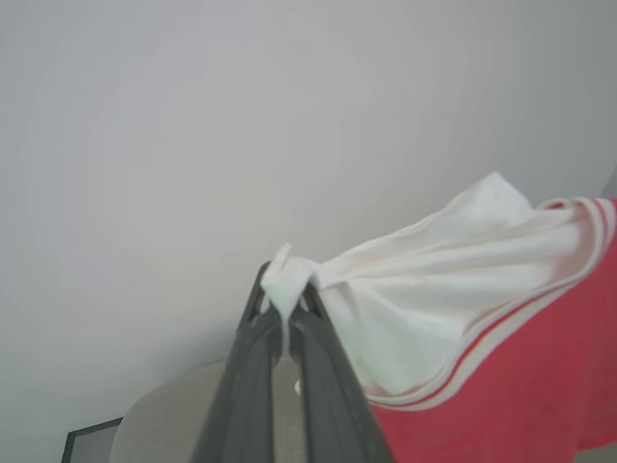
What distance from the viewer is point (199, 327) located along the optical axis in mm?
603

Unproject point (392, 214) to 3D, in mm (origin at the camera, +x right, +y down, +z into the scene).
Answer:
(144, -31, 560)

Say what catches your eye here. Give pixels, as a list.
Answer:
- pale wall [67, 128]

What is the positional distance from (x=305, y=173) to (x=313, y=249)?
0.158 metres

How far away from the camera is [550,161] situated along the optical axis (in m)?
0.570

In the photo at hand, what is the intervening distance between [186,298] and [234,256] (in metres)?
0.122

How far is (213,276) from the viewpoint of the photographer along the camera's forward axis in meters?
0.557

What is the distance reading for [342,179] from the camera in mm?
492

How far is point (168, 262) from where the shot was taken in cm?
50.2

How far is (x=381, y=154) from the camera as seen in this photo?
0.477 meters

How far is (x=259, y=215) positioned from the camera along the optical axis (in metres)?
0.500

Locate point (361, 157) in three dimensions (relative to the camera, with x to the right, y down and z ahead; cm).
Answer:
(7.7, -11.0, 47.3)

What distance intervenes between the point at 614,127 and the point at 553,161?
119 mm

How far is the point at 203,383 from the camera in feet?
1.524

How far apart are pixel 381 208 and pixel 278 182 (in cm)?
19.1
